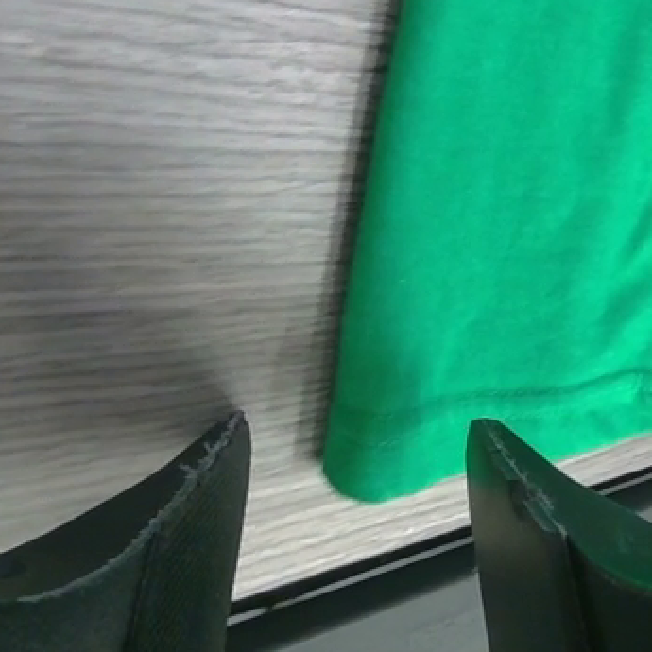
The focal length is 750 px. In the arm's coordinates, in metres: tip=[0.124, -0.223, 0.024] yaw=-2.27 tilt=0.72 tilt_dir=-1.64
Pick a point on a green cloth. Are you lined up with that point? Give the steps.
Green cloth: at (634, 68)
Spot straight below the gripper: (333, 411)
Gap right in the image ≈ 0.079 m
Gap up in the image ≈ 0.063 m
Image right, in the arm's axes = (cos(yaw), sin(yaw)) = (cos(-2.27), sin(-2.27)) = (-0.644, -0.765)
Image up, in the arm's axes = (-sin(yaw), cos(yaw)) = (0.765, -0.644)
Move = gap right × image right + gap up × image up = 0.079 × (-0.644, -0.765) + 0.063 × (0.765, -0.644) = (-0.003, -0.101) m
Target = tip + move = (0.124, -0.223) + (-0.003, -0.101) = (0.121, -0.324) m
Distance to move = √((-0.003)² + (-0.101)²) = 0.101 m
Lined up (within 0.02 m)? 0.101 ≥ 0.02, so no
